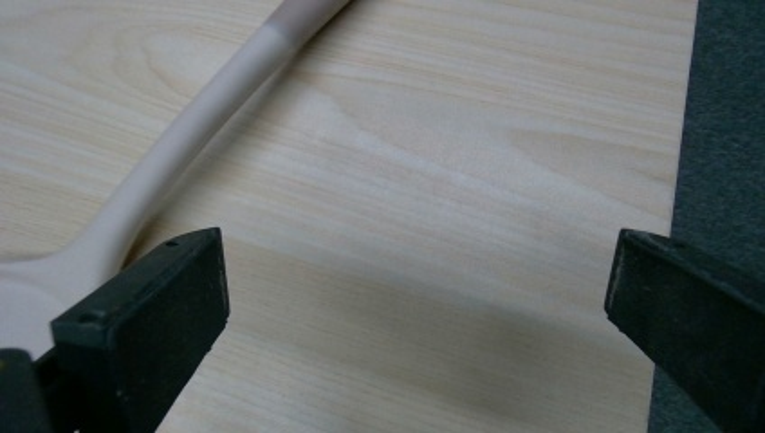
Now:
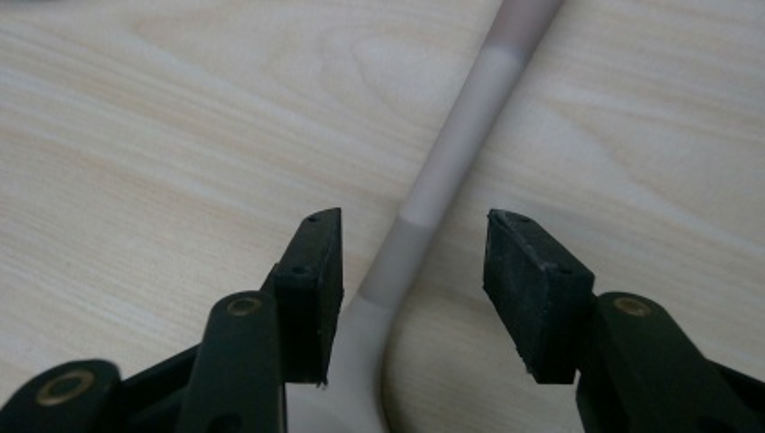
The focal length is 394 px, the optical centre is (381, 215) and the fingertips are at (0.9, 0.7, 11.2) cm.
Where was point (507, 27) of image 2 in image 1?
[282, 13]
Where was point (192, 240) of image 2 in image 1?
out of view
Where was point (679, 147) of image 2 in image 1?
[396, 100]
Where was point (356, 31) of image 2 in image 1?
[147, 29]
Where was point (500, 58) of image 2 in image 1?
[269, 34]
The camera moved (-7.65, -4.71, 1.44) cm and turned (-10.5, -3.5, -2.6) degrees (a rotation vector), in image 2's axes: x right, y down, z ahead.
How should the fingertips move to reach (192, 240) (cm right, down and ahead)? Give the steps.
Match in image 1: out of view, so can't triangulate
Depth ≈ 14.0 cm
Right of the camera = (x − centre x) × depth / focal length = (192 − 381) × 14.0 / 394 = -6.7 cm
Down from the camera = (y − centre y) × depth / focal length = (240 − 215) × 14.0 / 394 = 0.9 cm
Offset = (right, down, depth) − fingertips = (-6.7, 0.9, 14.0) − (0.9, 0.7, 11.2) = (-7.6, 0.2, 2.8) cm
Between the fingers? no
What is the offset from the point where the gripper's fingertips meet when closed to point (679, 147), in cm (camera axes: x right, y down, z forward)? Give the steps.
Match in image 1: (396, 100)
Lens distortion: small
With the camera's turn undone = (396, 100) rotated by (10.5, 3.5, 2.6) degrees = (430, 17)
Parallax in x = 430 − 679 = -249 px
Pixels from centre = 430 − 381 = 49 px
Depth = (focal length × move right − pixels from centre × move ahead) / parallax = (394 × (-7.65) − 49 × 1.44) / (-249) = (-3014.1 − 70.56) / (-249) = -3084.66 / (-249) = 12.4 cm
Right of the camera = (x − centre x) × depth / focal length = (679 − 381) × 12.4 / 394 = 9.4 cm
Down from the camera = (y − centre y) × depth / focal length = (147 − 215) × 12.4 / 394 = -2.1 cm
Offset = (right, down, depth) − fingertips = (9.4, -2.1, 12.4) − (0.9, 0.7, 11.2) = (8.5, -2.8, 1.2) cm
Between the fingers? no
